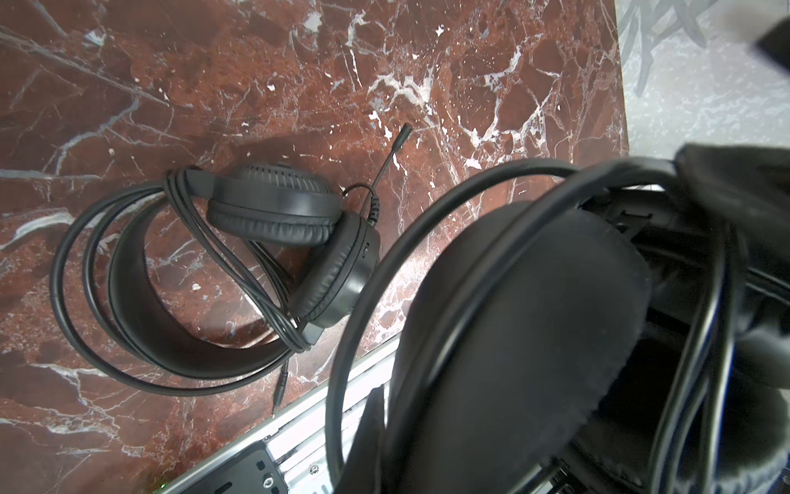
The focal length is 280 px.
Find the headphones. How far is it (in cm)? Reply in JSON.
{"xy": [270, 203], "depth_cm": 18.9}
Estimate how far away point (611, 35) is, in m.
0.503
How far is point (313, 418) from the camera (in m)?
0.318
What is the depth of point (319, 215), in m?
0.208
